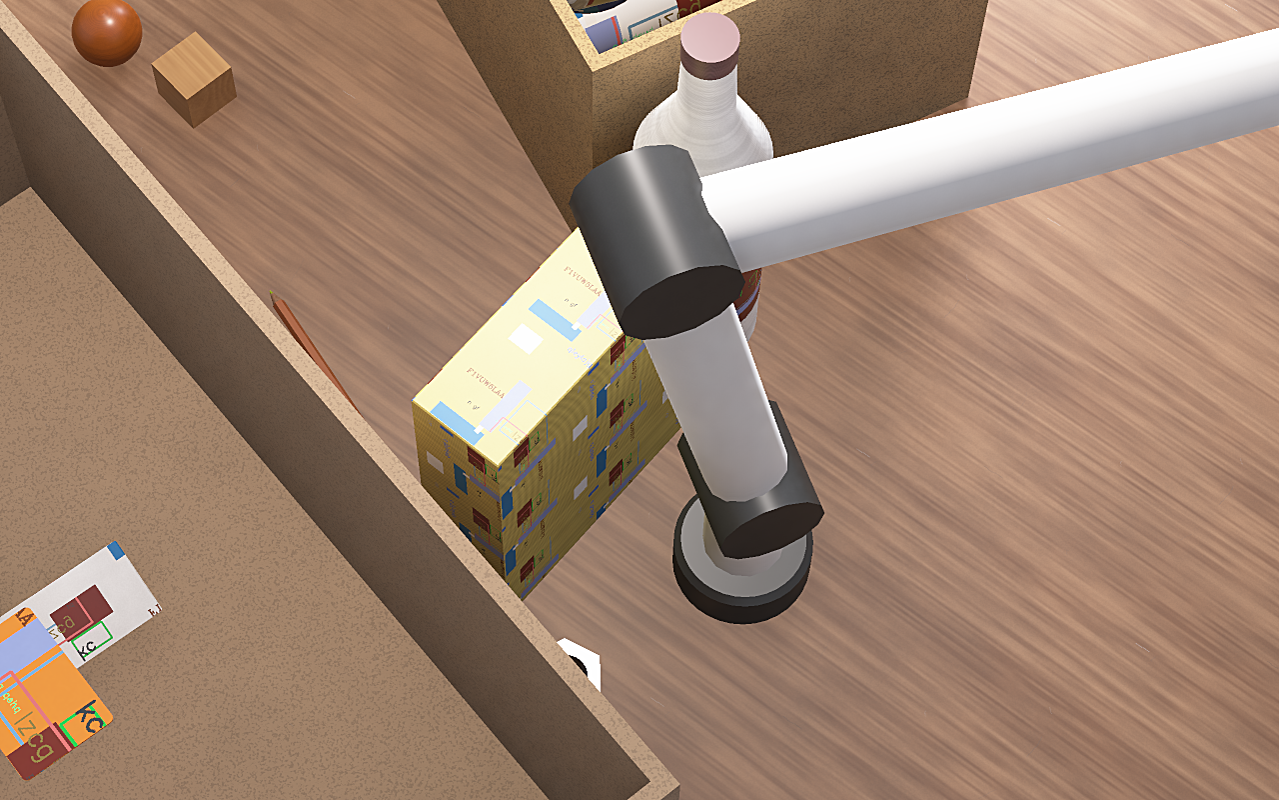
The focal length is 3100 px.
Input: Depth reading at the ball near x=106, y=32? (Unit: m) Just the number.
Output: 1.87
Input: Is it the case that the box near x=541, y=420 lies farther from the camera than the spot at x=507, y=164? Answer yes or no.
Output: No.
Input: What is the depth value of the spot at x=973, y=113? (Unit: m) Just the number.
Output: 1.44
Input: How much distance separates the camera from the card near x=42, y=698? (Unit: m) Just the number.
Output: 1.57
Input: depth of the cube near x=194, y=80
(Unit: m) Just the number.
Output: 1.86
